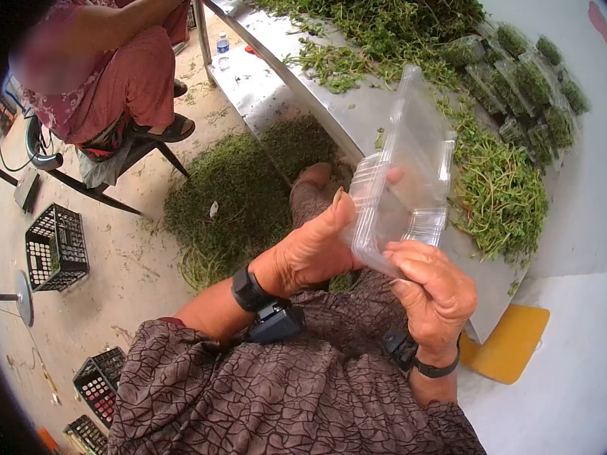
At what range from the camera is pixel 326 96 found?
0.937 feet

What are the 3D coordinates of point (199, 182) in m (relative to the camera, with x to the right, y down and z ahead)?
(-0.471, -0.201, 0.964)

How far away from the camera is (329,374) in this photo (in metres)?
0.218

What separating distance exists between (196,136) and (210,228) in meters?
0.502

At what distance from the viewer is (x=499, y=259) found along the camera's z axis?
286 millimetres

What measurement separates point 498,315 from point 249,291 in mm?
400

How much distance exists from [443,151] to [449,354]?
9.67 inches

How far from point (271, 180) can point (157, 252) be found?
0.626 m

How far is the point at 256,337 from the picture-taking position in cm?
25.5

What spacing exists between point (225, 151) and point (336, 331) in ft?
2.867

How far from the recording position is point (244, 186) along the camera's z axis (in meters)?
0.918

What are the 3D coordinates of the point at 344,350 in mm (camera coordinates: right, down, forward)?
(61, 194, 327)

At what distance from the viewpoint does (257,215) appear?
3.007 feet

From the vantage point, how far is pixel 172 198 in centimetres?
95.0

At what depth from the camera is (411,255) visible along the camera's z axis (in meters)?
0.190

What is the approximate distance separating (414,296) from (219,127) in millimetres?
1151

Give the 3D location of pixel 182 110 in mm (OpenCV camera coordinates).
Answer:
(-681, -634, 1038)

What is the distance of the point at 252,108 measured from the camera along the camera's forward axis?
35.14 inches
